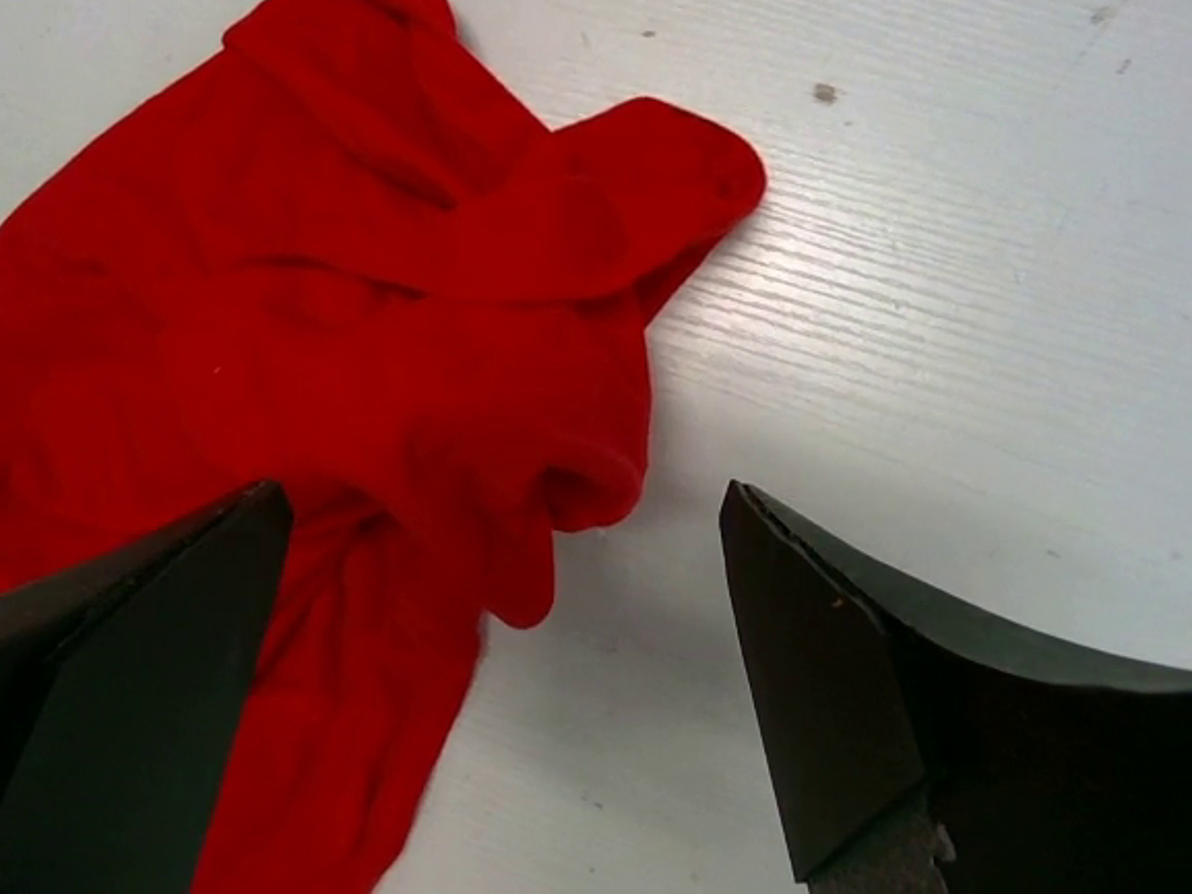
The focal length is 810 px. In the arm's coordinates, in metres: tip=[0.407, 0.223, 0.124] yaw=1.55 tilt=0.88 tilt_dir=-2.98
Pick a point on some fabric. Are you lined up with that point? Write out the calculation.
Fabric: at (333, 275)
Going straight down, the gripper lands at: (562, 471)
Gap right in the image ~ -0.068 m
Gap up in the image ~ 0.053 m
Image right, in the arm's axes = (cos(yaw), sin(yaw)) = (cos(1.55), sin(1.55)) = (0.021, 1.000)
Image up, in the arm's axes = (-sin(yaw), cos(yaw)) = (-1.000, 0.021)
Move = gap right * image right + gap up * image up = -0.068 * (0.021, 1.000) + 0.053 * (-1.000, 0.021) = (-0.054, -0.067) m
Goal = tip + move = (0.407, 0.223) + (-0.054, -0.067) = (0.353, 0.156) m
Length of the move = sqrt((-0.054)**2 + (-0.067)**2) = 0.086 m
Lined up (within 0.02 m)? 0.086 >= 0.02, so no
